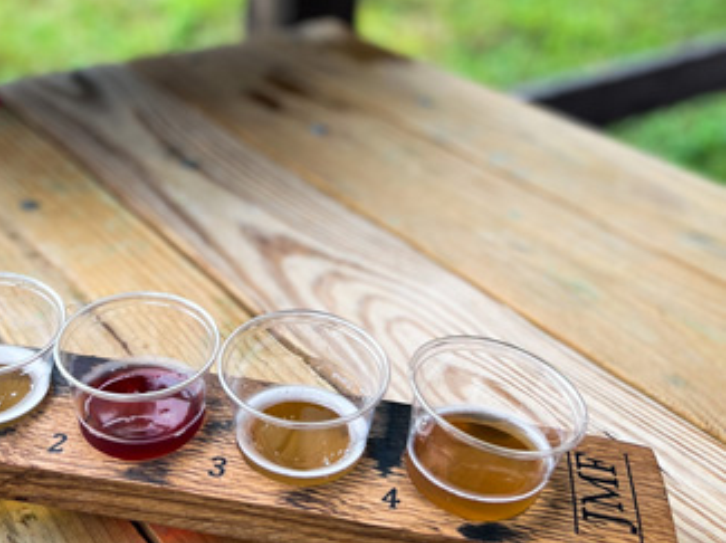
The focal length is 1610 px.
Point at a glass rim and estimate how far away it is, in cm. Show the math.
Location: (526, 358)
Edge pixels: (412, 354), (584, 432)
Size in the image = √((584 - 412)² + (432 - 354)²) = 189 px
Physical size ≈ 7.9 cm
Depth = focal length · physical size / size in the image = 1610 · 7.9 / 189 = 67.3 cm
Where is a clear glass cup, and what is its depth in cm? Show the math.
Location: (488, 425)
Edge pixels: (485, 338), (490, 519)
Size in the image = √((490 - 485)² + (519 - 338)²) = 181 px
Physical size ≈ 7.6 cm
Depth = focal length · physical size / size in the image = 1610 · 7.6 / 181 = 67.6 cm
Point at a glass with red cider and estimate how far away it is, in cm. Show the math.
Location: (139, 372)
Edge pixels: (132, 459), (144, 293)
Size in the image = √((144 - 132)² + (459 - 293)²) = 166 px
Physical size ≈ 7.2 cm
Depth = focal length · physical size / size in the image = 1610 · 7.2 / 166 = 69.8 cm
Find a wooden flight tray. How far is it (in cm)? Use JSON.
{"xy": [217, 490], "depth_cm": 64.4}
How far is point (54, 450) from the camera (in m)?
0.663
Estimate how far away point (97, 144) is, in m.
0.992
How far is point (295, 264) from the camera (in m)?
0.849
